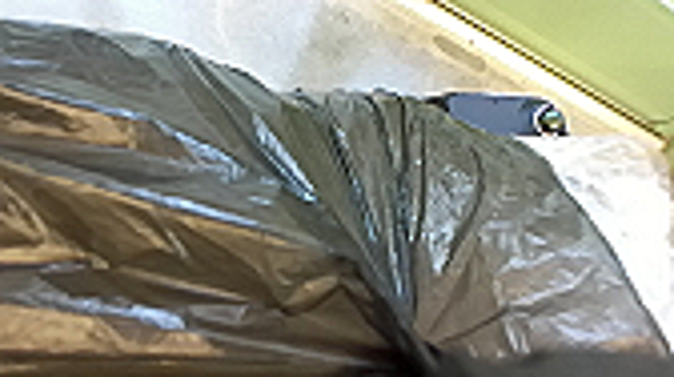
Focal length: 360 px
1. So how far away from us is the spot at (x=326, y=74) in this picture? Measure in millimetres.
Roughly 859 millimetres.
2. So how far away from us is the spot at (x=487, y=258) in this picture? Measure in millimetres.
Roughly 129 millimetres.
3. So how far away from us is the spot at (x=551, y=66) in this picture? Measure in millimetres.
Roughly 998 millimetres.
4. So how far away from us is the spot at (x=218, y=22) in this picture? Measure in millimetres.
Roughly 803 millimetres.
5. So how far away from us is the spot at (x=463, y=42) in this picture? Measure in millimetres.
Roughly 931 millimetres.
6. So how far away from us is the spot at (x=511, y=270) in this picture? Measure in millimetres.
Roughly 131 millimetres.
7. is the spot at (x=499, y=338) closer than 200 millimetres to the camera
Return a boolean.
True
